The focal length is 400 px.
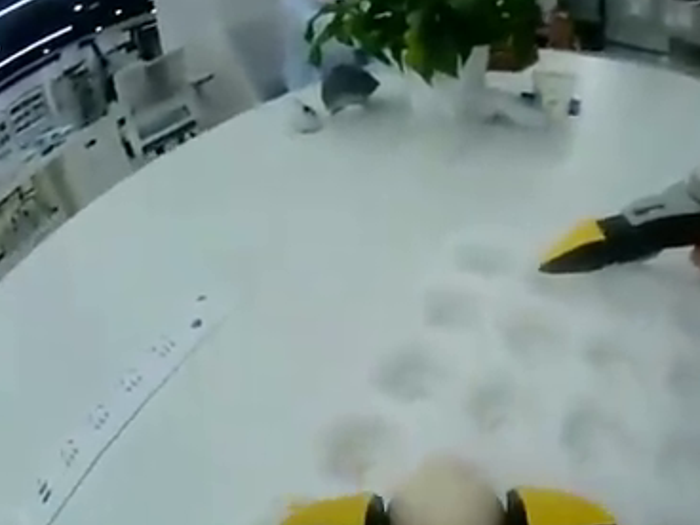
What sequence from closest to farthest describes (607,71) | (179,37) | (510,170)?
(510,170) < (607,71) < (179,37)

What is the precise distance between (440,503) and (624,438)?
11.6 centimetres

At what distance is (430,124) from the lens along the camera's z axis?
0.616 metres

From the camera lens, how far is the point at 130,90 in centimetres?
217.6

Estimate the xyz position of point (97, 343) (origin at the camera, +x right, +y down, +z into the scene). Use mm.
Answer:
(-254, 69, 336)

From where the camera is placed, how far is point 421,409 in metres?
0.186

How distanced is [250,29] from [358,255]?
1613 mm

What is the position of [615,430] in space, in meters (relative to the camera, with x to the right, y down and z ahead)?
(0.123, 0.079, 0.147)

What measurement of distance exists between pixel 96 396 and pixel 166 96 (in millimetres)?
2624

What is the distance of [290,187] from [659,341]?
438 mm

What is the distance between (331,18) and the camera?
585 millimetres

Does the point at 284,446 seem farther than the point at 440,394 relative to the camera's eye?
Yes

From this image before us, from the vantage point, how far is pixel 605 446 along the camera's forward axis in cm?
14.3

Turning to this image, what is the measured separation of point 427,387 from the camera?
0.196m

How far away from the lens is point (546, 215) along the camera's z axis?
0.350 metres

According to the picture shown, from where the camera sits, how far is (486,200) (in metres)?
0.389

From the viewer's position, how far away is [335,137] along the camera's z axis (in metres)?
0.636

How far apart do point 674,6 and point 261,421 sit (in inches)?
255.05

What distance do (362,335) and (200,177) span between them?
478 mm

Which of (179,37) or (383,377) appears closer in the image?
(383,377)

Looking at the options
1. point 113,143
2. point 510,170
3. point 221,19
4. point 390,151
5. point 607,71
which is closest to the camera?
point 510,170

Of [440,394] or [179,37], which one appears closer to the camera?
[440,394]

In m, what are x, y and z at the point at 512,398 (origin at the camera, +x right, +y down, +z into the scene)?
(0.079, 0.067, 0.178)
